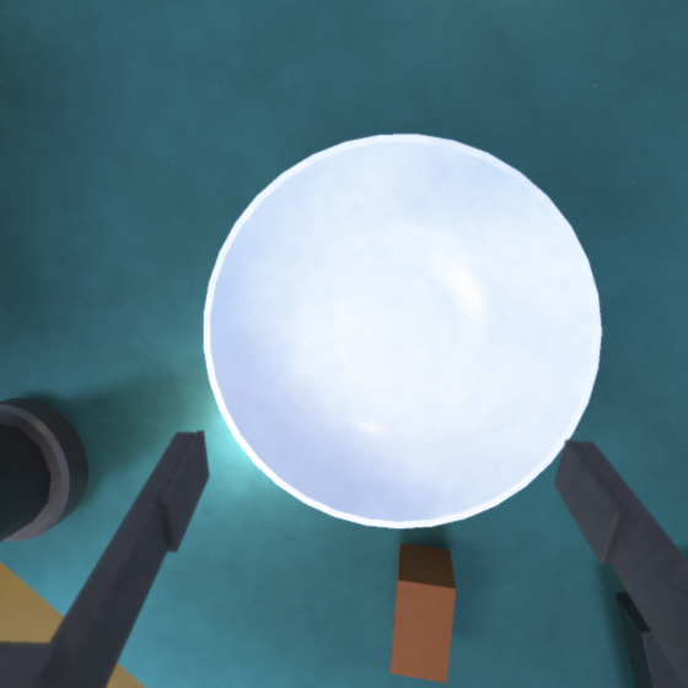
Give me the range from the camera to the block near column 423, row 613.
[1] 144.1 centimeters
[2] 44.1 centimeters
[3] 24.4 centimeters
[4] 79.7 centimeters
[3]

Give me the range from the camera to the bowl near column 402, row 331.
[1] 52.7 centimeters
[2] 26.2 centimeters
[2]

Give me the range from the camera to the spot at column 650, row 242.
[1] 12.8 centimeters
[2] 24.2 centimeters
[2]

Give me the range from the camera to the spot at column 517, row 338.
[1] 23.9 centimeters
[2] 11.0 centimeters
[1]

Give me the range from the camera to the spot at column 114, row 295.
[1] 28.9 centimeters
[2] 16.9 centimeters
[1]

